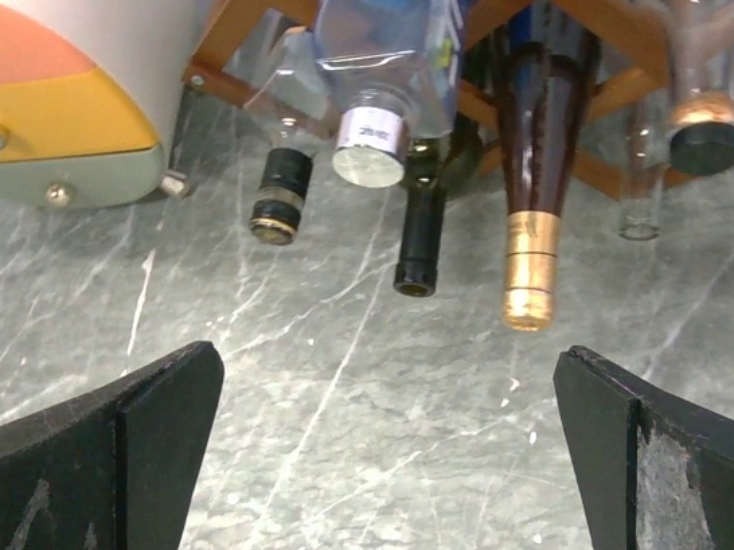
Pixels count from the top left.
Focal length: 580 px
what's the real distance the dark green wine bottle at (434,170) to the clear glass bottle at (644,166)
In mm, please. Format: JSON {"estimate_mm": 152}
